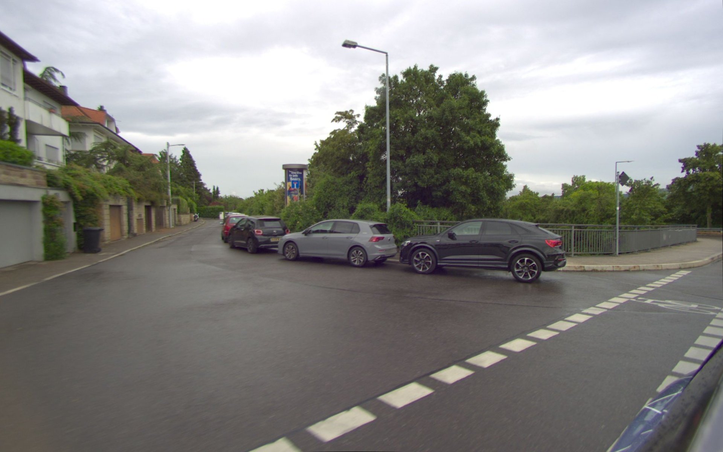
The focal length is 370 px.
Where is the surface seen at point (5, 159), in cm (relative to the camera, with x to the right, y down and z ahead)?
(-1092, -186, 1163)

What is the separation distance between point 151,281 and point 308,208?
34.8ft

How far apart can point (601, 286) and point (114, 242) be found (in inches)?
876

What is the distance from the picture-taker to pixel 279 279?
8957 mm

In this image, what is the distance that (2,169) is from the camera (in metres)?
11.3

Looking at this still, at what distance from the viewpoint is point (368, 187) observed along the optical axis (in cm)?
2120

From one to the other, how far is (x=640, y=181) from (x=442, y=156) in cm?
3013

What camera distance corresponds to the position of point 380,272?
10393mm

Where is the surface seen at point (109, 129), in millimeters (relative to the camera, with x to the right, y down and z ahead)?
(-31542, -11334, 47604)

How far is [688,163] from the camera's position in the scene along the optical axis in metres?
45.9

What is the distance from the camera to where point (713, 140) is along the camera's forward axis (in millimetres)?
43728

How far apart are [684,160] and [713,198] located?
5339 mm

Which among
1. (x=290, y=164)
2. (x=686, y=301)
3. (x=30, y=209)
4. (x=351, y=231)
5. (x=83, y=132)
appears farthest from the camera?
(x=83, y=132)

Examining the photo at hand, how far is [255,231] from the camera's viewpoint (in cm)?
1484

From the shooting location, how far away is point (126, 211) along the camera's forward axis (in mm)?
25060

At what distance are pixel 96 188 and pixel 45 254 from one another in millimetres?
4048

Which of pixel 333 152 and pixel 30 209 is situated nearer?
pixel 30 209

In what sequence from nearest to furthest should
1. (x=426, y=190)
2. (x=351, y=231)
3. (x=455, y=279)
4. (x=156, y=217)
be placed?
(x=455, y=279) → (x=351, y=231) → (x=426, y=190) → (x=156, y=217)

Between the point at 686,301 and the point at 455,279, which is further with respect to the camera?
the point at 455,279

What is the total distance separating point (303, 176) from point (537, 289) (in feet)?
57.1

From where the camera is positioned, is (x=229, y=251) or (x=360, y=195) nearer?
(x=229, y=251)

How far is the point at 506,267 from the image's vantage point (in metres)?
9.64

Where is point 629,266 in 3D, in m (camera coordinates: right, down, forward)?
(8.76, 1.39, 12.02)
